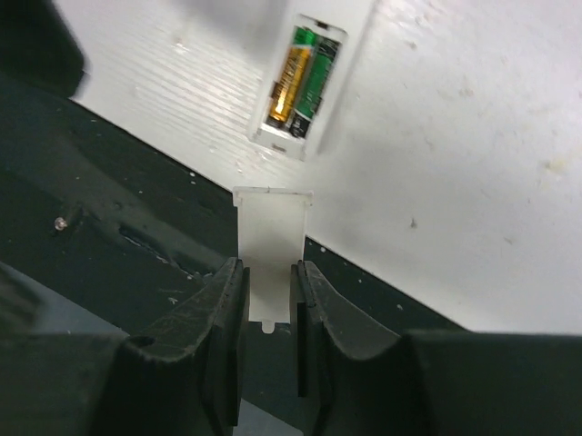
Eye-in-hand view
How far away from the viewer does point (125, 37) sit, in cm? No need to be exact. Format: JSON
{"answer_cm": 20}
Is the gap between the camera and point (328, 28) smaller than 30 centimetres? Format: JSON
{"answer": true}
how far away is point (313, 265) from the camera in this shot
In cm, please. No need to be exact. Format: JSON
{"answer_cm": 14}
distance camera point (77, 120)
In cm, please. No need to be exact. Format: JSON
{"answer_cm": 23}
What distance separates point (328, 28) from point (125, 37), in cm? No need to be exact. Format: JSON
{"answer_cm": 11}
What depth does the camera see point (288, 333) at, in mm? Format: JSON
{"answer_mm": 253}
